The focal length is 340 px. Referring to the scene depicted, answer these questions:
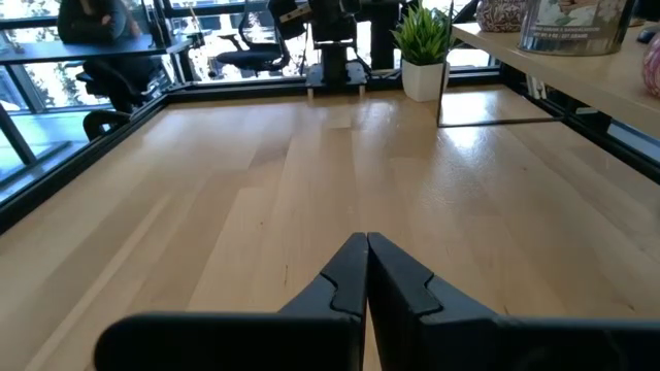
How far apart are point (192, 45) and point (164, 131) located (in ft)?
6.12

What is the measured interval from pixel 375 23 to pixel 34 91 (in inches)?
157.40

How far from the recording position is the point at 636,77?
20.9 cm

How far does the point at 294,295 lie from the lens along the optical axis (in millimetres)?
264

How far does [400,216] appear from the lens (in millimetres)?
340

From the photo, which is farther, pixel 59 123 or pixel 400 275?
pixel 59 123

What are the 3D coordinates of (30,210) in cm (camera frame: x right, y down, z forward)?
(-35.5, 2.6, 38.7)

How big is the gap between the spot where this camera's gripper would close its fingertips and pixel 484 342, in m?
0.07

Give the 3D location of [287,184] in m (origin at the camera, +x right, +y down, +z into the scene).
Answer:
(-0.056, -0.005, 0.406)

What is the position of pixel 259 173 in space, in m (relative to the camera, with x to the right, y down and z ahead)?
(-0.096, -0.020, 0.433)

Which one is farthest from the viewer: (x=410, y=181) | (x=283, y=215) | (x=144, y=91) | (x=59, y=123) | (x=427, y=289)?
(x=59, y=123)

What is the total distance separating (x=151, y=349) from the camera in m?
0.04

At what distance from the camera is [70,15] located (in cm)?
209.2

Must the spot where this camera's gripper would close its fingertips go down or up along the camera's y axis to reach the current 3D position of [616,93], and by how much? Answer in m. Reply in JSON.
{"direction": "up", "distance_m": 0.074}

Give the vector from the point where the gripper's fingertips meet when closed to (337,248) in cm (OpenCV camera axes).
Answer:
(-0.6, 3.6, 19.6)

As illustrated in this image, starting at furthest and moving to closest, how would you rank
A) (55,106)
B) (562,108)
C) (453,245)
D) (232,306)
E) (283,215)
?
1. (55,106)
2. (562,108)
3. (283,215)
4. (453,245)
5. (232,306)

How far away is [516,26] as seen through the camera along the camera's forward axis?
370mm

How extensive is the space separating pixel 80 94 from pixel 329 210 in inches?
162.28

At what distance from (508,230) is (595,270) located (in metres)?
0.07

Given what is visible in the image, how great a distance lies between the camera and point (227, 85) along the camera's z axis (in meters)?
0.76

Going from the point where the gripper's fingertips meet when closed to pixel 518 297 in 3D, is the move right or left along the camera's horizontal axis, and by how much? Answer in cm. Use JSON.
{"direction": "right", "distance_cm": 13.0}

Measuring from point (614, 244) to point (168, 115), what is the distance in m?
0.70

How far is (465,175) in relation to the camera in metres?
0.40

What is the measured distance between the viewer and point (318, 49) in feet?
2.22

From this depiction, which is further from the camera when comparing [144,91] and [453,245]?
[144,91]

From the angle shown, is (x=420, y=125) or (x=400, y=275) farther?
(x=420, y=125)

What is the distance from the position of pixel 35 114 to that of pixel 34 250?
4.25 m
